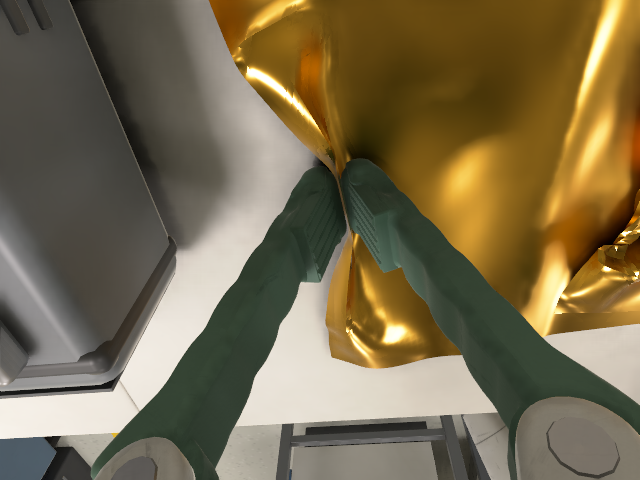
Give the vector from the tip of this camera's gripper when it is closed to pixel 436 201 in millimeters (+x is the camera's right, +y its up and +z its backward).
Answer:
(42, -2, -6)

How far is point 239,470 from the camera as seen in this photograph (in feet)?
6.612

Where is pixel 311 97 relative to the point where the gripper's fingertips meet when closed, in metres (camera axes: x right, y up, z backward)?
(-0.013, 0.033, 0.027)

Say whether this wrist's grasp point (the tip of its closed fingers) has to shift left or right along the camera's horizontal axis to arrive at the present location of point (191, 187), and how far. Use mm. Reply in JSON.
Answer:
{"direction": "left", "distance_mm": 68}

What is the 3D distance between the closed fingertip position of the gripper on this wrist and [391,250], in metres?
0.043

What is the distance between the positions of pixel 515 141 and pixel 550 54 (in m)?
0.032

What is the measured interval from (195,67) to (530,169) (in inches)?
5.40

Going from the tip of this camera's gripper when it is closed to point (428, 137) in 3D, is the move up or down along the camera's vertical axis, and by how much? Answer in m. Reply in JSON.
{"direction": "up", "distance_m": 0.023}

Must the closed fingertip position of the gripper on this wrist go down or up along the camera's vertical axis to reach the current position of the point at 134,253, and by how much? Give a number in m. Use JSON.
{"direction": "down", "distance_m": 0.024}

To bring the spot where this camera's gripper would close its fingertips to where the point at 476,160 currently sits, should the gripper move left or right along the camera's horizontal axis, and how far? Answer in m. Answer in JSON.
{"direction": "right", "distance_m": 0.054}

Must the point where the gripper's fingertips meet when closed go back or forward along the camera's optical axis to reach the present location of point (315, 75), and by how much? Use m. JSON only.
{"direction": "back", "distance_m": 0.028}

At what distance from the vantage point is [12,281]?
4.34 inches

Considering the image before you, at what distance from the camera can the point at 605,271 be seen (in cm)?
18.6

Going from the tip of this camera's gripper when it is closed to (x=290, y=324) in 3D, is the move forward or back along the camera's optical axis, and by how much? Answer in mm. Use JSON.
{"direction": "forward", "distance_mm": 53}

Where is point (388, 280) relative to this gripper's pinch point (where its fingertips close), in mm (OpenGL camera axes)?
(24, -39, -29)

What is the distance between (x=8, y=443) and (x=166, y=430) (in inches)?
80.59

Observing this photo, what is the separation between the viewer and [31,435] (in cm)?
30.2

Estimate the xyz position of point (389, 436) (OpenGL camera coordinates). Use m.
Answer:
(0.259, -0.733, -1.518)

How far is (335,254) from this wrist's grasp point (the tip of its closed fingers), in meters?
0.036

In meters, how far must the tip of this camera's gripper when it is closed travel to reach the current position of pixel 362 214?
0.030
